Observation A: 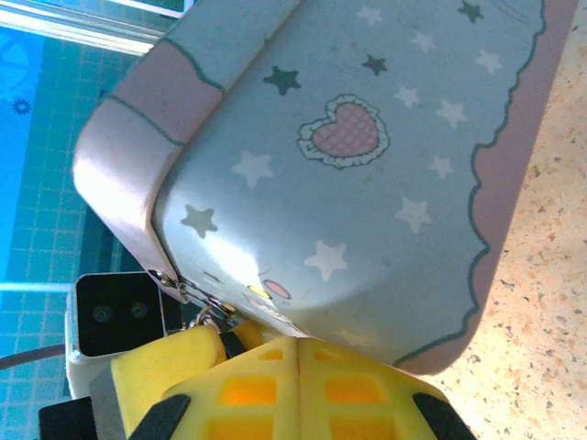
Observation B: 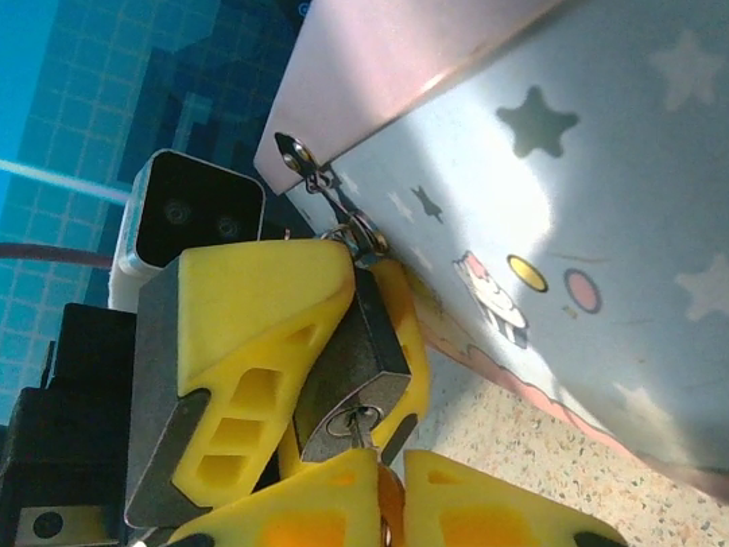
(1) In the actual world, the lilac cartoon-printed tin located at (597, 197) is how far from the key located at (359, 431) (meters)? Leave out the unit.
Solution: 0.071
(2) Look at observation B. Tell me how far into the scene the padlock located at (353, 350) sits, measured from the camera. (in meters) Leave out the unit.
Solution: 0.100
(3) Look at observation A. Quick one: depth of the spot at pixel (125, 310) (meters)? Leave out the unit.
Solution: 0.186
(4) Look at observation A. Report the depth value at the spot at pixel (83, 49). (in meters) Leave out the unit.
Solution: 0.708
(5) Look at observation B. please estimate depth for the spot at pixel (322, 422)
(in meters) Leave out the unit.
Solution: 0.103
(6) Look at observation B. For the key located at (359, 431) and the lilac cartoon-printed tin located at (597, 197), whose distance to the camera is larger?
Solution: key
